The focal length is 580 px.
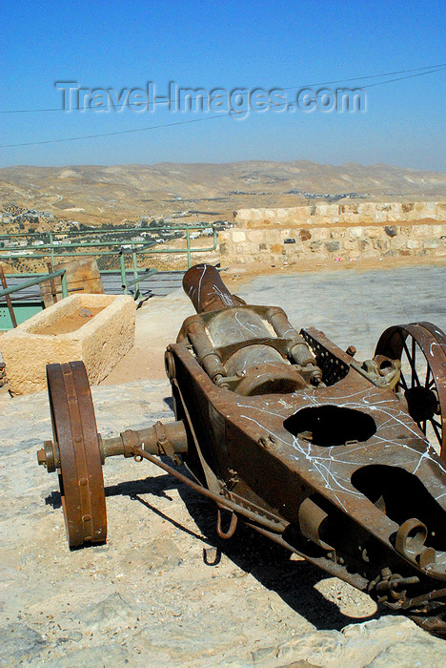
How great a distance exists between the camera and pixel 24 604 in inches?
108

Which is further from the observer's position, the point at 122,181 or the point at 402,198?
the point at 122,181

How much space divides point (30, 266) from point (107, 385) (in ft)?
63.1

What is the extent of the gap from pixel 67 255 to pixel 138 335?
3029 mm

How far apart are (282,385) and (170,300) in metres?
7.82

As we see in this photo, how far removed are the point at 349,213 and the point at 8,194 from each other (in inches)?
1652

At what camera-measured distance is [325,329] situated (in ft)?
26.7

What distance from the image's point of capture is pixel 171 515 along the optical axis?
3.62 meters

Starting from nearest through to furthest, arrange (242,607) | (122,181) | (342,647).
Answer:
(342,647) < (242,607) < (122,181)

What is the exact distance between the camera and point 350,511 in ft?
7.24

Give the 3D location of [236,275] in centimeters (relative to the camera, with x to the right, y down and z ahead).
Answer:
(31, -131, 1308)

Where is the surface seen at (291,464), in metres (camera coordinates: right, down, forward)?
(0.29, 0.55, 2.49)

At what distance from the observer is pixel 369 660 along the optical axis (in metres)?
2.08

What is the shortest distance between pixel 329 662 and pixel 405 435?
1034mm

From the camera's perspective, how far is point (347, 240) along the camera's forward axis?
14.4m

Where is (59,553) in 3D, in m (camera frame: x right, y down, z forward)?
(-0.90, 1.20, 3.20)

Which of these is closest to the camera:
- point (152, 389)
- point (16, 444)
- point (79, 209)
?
point (16, 444)

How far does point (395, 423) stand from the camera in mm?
2811

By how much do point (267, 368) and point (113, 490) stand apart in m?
1.42

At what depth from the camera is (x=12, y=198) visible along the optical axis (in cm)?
4875

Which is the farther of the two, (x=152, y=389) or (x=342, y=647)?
(x=152, y=389)

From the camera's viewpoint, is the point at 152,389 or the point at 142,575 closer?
the point at 142,575

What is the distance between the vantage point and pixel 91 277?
10516 millimetres
